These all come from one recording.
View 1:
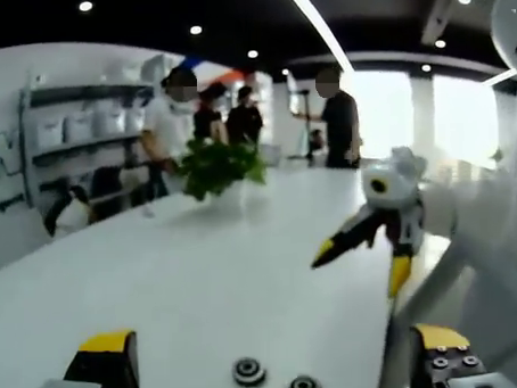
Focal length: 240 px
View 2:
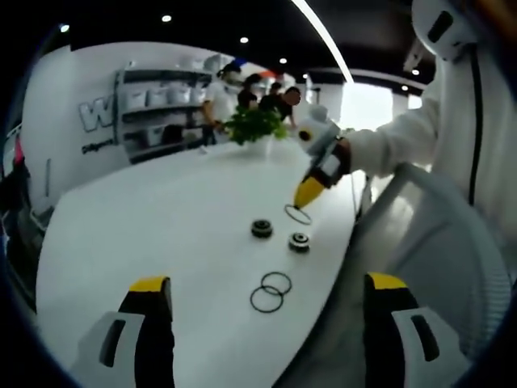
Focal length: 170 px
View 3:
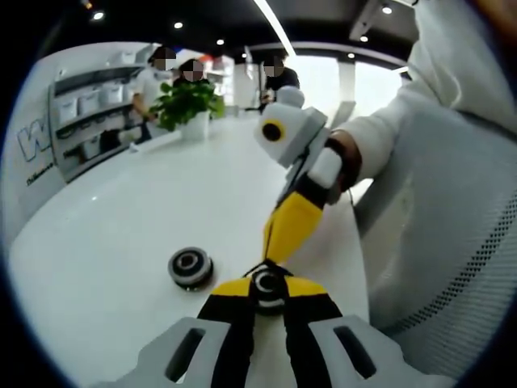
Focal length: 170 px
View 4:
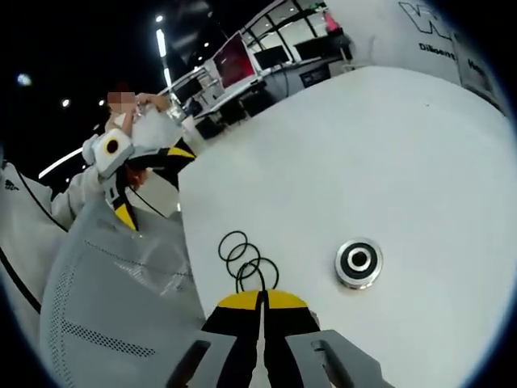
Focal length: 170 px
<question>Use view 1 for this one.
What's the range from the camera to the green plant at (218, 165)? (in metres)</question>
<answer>0.843</answer>
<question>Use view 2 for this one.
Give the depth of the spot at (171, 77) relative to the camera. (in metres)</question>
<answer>1.779</answer>
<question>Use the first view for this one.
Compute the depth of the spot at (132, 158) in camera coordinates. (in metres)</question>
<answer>2.654</answer>
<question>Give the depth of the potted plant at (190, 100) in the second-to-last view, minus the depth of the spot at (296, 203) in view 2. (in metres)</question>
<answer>0.334</answer>
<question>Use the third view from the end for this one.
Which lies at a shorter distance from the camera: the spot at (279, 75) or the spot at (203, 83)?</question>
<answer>spot at (203, 83)</answer>
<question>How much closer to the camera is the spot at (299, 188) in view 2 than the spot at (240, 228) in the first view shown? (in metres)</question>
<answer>0.524</answer>
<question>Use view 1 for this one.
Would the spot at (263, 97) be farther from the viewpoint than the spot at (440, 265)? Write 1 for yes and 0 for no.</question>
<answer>1</answer>
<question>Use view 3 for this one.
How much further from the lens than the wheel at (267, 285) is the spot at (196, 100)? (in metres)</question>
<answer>0.470</answer>
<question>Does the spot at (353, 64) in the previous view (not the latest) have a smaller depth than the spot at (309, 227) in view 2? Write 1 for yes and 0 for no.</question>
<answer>0</answer>
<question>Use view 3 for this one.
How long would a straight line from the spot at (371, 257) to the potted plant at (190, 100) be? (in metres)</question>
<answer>0.765</answer>
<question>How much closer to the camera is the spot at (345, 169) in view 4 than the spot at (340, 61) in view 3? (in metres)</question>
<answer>3.178</answer>
